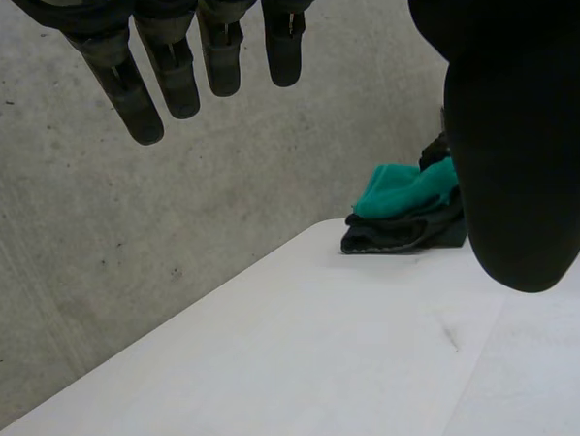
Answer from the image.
Operator: what depth is pixel (563,372) at
Report lengths in inches. Round it. Return JSON.
Robot: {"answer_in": 13}
Operator: Work out how far pixel (14,418) is from the camera's viewpoint. Report lengths in inches. Round it. Return JSON.
Robot: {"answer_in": 22}
Operator: For this image, determine the depth of pixel (30,288). Report lengths in inches. Round it. Return JSON.
Robot: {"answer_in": 22}
